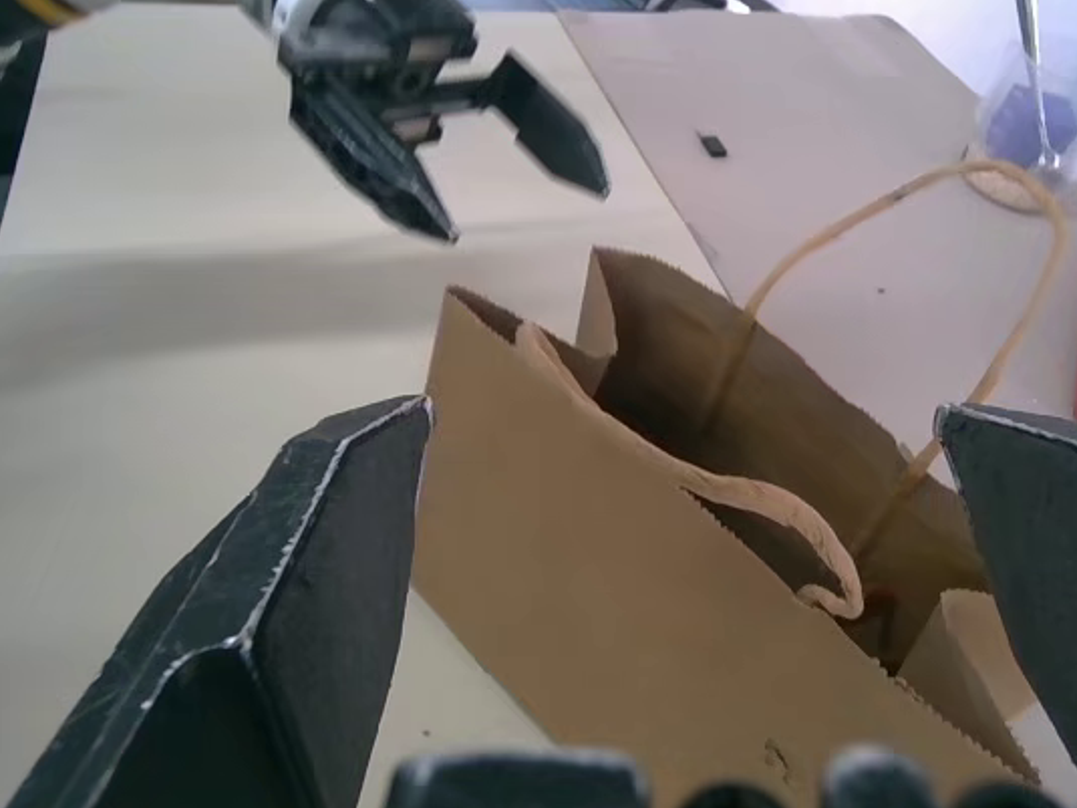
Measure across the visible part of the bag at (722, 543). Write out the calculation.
Real size ≈ 15.3 cm
Endpoints: (556, 740), (842, 402)
Size in the image = √((842 − 556)² + (740 − 402)²) = 443 px
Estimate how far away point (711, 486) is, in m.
0.199
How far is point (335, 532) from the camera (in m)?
0.069
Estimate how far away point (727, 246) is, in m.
0.519
